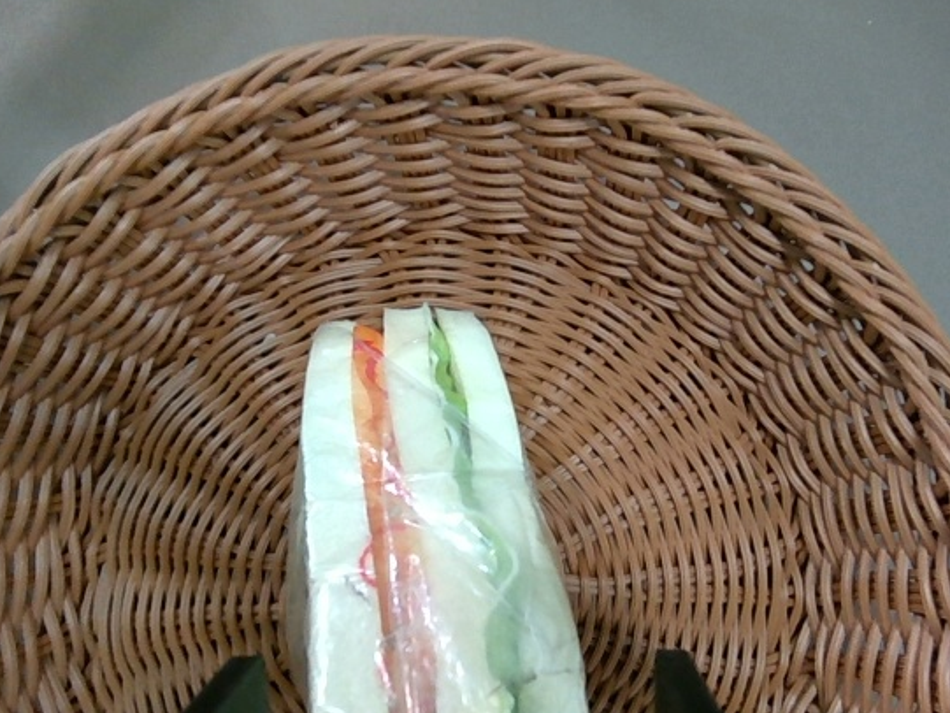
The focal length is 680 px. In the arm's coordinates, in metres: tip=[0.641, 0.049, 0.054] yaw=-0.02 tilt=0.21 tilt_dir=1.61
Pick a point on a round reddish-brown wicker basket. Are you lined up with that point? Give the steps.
Round reddish-brown wicker basket: pixel (775, 489)
Going straight down, the gripper lands at: (455, 633)
Offset right in the picture ≈ 0.094 m
Offset up in the picture ≈ 0.031 m
Picture right, in the arm's axes = (cos(yaw), sin(yaw)) = (cos(-0.02), sin(-0.02)) = (1.000, -0.020)
Picture up, in the arm's axes = (-sin(yaw), cos(yaw)) = (0.020, 1.000)
Move = offset right × picture right + offset up × picture up = 0.094 × (1.000, -0.020) + 0.031 × (0.020, 1.000) = (0.095, 0.029) m
Target = tip + move = (0.641, 0.049) + (0.095, 0.029) = (0.736, 0.078) m
Distance to move = √(0.095² + 0.029²) = 0.099 m
Lined up (within 0.02 m)? 0.099 ≥ 0.02, so no
